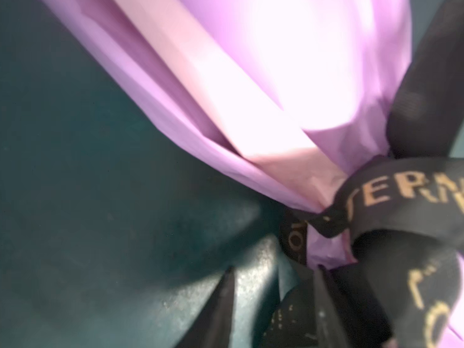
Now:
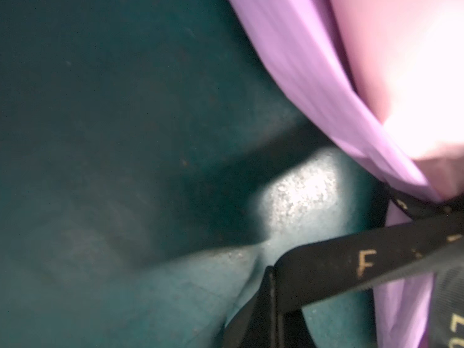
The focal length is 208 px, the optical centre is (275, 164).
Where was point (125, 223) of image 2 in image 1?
[44, 287]
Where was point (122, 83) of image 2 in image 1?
[43, 159]
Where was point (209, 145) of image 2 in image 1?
[126, 199]
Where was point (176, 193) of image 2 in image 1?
[97, 248]
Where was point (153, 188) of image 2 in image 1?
[73, 247]
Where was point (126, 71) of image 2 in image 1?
[47, 149]
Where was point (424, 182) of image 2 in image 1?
[286, 193]
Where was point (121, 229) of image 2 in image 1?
[41, 294]
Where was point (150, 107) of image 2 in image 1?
[69, 175]
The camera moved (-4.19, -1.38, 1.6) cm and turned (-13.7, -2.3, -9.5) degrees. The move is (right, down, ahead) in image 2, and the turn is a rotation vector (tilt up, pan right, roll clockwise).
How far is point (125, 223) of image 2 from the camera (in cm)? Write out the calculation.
In image 1: (44, 287)
Lens distortion: small, but non-square pixels can throw off triangulation
Estimated depth ≈ 9.3 cm
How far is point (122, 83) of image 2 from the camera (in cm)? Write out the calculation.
In image 1: (43, 159)
Lens distortion: small
Corrected for the turn = (43, 159) rotated by (13.7, 2.3, 9.5) degrees = (57, 71)
Shift in x = 57 - 122 = -65 px
Pixels from centre = 57 - 275 = -218 px
Depth = (focal length * move right - pixels from centre * move ahead) / shift = (208 * (-4.19) - (-218) * 1.6) / (-65) = (-871.52 - (-348.8)) / (-65) = -522.72 / (-65) = 8.0 cm
